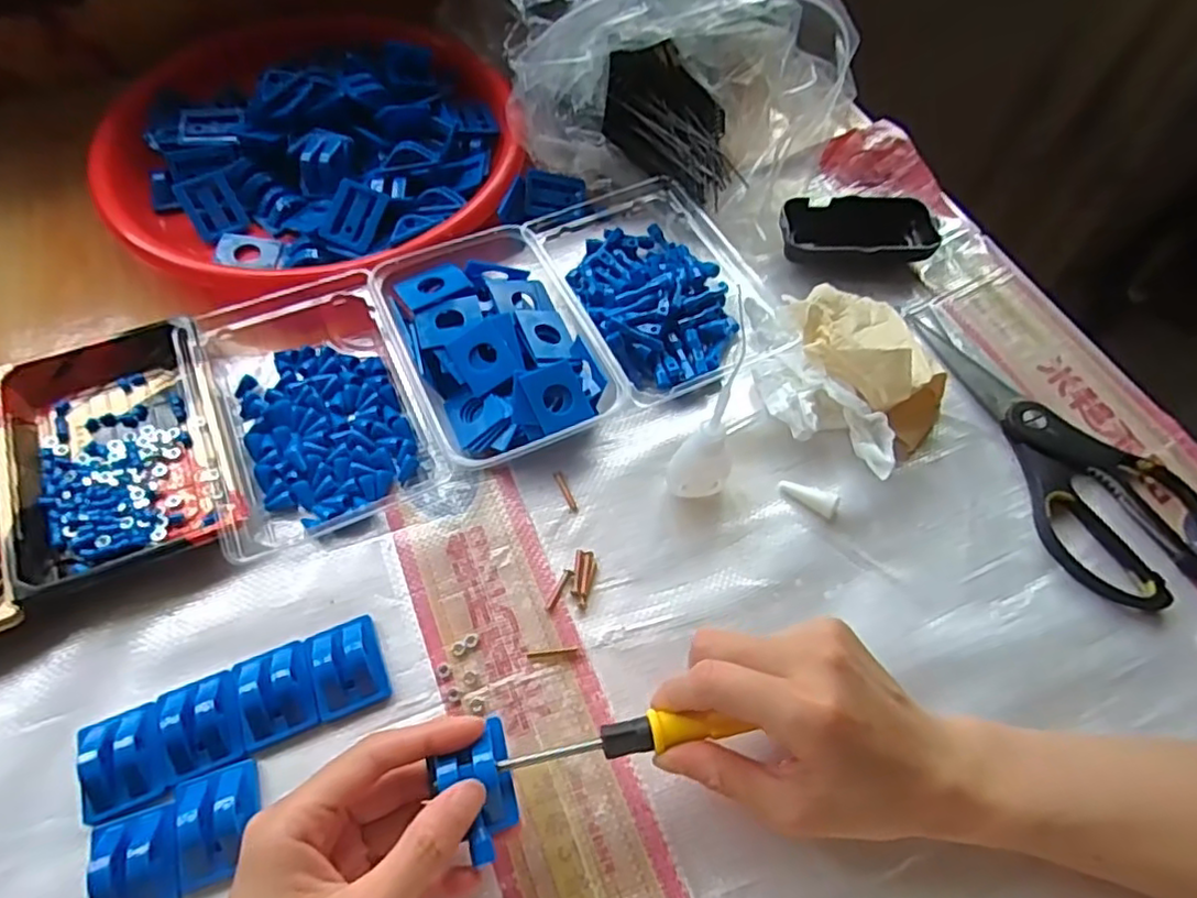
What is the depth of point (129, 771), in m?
0.31
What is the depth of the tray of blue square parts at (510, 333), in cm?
43.0
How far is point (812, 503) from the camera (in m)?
0.39
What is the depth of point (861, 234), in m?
0.48
